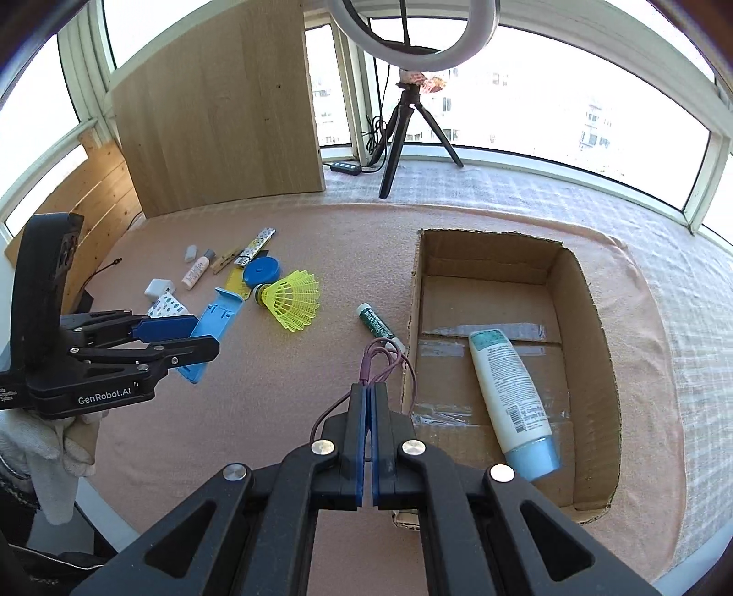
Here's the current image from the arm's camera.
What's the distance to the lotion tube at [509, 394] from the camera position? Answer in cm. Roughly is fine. Approx. 20 cm.
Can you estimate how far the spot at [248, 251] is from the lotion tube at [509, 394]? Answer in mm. Approx. 366 mm.
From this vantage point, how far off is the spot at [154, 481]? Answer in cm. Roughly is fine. Approx. 21 cm.
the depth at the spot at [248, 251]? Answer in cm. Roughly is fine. Approx. 37 cm.
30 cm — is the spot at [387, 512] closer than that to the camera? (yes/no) Yes.
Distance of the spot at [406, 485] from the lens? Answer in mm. Approx. 65 mm.
